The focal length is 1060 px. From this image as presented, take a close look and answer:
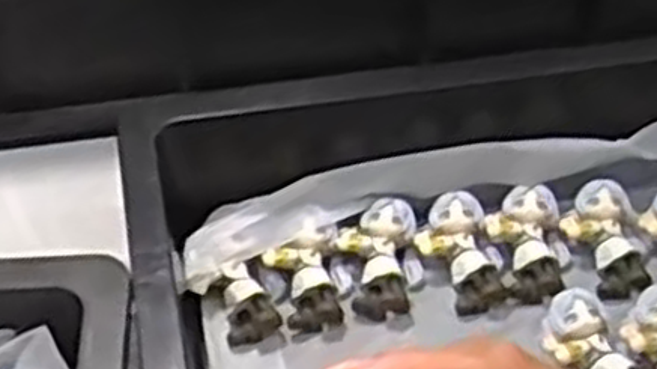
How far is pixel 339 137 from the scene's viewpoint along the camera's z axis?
55.6 centimetres

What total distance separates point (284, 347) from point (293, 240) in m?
0.05

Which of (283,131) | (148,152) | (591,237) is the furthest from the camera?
(283,131)

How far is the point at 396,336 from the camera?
19.26 inches

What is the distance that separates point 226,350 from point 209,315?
0.063 ft

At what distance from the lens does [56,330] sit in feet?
1.37

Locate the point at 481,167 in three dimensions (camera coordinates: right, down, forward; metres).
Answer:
(0.076, -0.008, 0.521)

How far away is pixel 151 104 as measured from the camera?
0.48 meters

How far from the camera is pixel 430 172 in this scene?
0.52m

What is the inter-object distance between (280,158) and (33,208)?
128 mm

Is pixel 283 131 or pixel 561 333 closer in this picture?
pixel 561 333

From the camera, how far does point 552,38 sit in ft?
1.96

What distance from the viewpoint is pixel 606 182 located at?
0.51m

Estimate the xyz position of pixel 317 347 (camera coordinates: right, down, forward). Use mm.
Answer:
(-5, 75, 488)

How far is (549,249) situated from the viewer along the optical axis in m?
0.50

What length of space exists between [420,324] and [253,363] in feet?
0.26

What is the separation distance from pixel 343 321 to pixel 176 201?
9.5 centimetres

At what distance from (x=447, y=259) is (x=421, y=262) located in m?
0.01

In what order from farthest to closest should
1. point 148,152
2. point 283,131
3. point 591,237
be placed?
point 283,131
point 591,237
point 148,152

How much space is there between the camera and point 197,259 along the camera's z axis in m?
0.49

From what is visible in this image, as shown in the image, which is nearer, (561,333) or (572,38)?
(561,333)

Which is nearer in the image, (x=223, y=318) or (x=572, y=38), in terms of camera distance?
(x=223, y=318)

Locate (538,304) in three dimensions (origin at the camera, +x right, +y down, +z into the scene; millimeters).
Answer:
(100, 57, 496)
